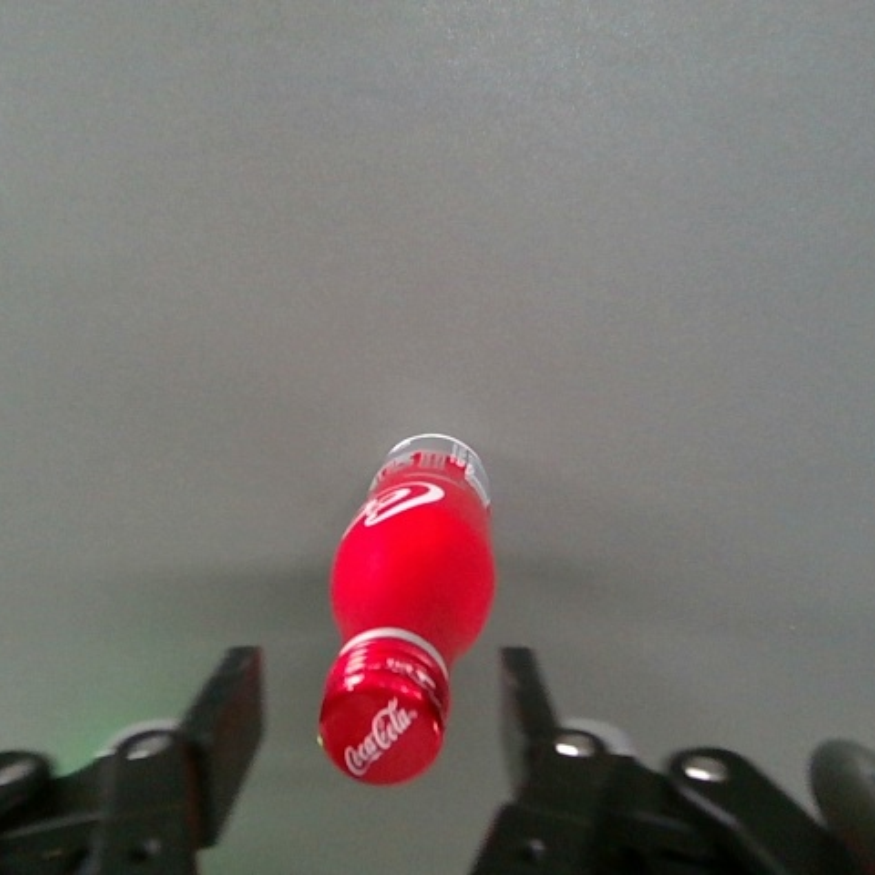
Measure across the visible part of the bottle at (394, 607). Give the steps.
Actual size ~ 5.0 cm
Endpoints: (332, 603), (487, 615)
Apparent size = sqrt((487 - 332)**2 + (615 - 603)**2) = 155 px
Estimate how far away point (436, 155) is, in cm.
30.0
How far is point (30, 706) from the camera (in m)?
0.37
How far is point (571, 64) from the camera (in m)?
0.29
